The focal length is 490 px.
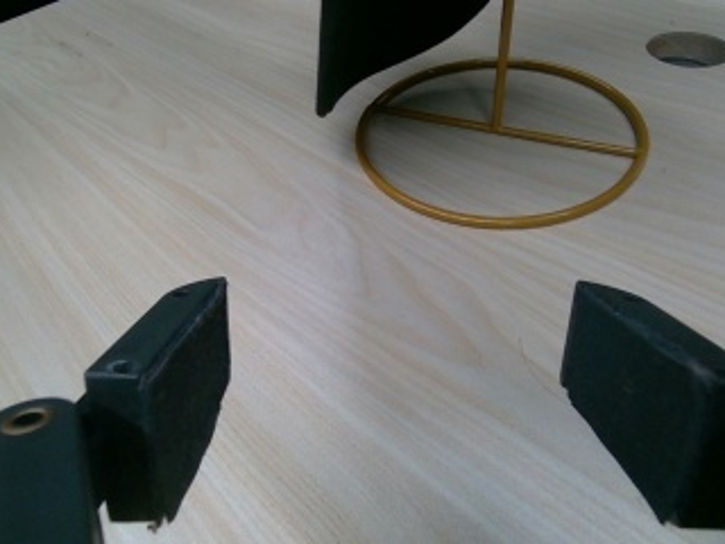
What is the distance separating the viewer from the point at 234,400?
191mm

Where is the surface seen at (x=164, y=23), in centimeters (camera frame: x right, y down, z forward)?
(-17.8, -22.2, 43.3)

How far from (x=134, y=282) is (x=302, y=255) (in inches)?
3.27

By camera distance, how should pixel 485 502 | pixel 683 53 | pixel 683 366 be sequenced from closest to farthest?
1. pixel 683 366
2. pixel 485 502
3. pixel 683 53

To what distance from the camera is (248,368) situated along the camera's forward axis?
200 mm

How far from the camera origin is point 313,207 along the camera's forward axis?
258 millimetres

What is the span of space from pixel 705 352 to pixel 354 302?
0.153 m

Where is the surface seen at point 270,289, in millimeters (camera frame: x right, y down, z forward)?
(-42, 8, 225)

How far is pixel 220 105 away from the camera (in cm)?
33.3

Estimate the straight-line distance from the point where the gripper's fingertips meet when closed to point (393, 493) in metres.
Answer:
0.083

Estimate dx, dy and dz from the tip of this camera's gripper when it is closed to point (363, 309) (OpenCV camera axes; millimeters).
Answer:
(-5, 8, 100)

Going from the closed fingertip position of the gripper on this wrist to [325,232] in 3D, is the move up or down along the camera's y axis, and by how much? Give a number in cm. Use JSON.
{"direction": "up", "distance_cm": 2.8}

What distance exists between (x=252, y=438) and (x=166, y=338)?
11.9 centimetres

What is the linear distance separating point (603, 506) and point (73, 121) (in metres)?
0.382

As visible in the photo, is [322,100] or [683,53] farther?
[683,53]

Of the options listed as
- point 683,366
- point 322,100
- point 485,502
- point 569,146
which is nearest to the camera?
point 683,366

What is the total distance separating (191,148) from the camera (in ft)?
0.997

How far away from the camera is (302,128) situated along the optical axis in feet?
1.001

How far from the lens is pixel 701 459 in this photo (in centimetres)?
6.8

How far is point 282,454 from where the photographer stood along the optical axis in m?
0.175

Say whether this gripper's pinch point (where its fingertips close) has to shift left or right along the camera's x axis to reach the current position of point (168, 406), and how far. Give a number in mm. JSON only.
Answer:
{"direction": "left", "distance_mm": 33}

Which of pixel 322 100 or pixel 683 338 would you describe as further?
pixel 322 100

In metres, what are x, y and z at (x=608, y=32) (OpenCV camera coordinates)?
(0.170, -0.166, 0.344)

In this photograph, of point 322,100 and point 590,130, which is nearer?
point 322,100

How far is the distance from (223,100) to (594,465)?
1.001 ft

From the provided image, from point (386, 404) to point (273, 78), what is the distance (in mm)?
260

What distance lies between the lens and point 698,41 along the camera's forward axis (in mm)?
332
